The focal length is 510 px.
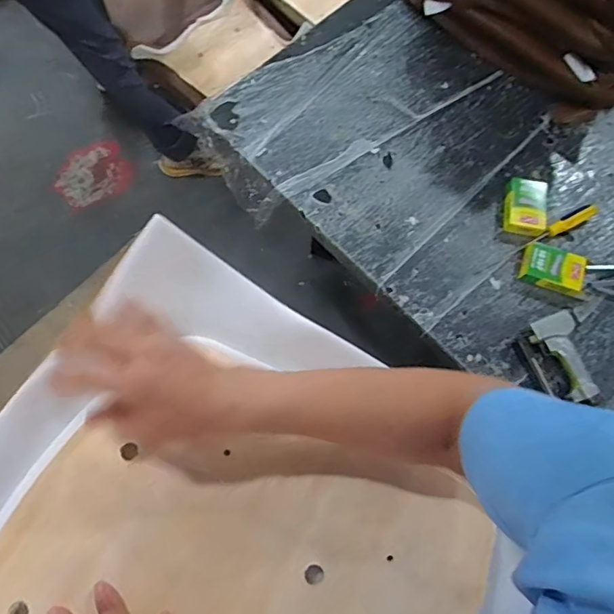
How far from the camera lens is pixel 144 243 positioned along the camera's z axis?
21.47 inches

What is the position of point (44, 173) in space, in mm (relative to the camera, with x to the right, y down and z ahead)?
(-978, -499, 1885)

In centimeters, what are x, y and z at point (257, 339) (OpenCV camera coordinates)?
(-5.7, 3.8, 58.4)

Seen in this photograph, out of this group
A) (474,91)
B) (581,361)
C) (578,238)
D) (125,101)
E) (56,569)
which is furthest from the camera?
(125,101)

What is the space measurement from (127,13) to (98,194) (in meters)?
0.696

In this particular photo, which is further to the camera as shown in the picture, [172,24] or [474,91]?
[172,24]

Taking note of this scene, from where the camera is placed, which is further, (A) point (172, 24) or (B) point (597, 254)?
(A) point (172, 24)

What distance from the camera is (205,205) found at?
6.229 ft

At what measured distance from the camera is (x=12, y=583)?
478 mm

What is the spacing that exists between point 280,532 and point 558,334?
0.697 m

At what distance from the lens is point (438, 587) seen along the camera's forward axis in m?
0.484

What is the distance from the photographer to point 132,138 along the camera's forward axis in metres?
1.887

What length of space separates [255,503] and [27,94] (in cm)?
204.1

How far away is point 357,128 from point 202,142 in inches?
13.63

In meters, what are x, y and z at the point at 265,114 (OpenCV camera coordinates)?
(-0.091, -0.420, 1.103)

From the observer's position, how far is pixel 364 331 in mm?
1887

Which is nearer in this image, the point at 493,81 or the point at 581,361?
the point at 581,361

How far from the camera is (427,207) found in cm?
104.9

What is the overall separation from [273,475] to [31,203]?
1.743 m

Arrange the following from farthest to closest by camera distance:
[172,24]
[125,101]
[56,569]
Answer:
1. [172,24]
2. [125,101]
3. [56,569]

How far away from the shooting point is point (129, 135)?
188.6 centimetres

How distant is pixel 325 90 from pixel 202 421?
0.899 m

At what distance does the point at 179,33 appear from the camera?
185.4cm
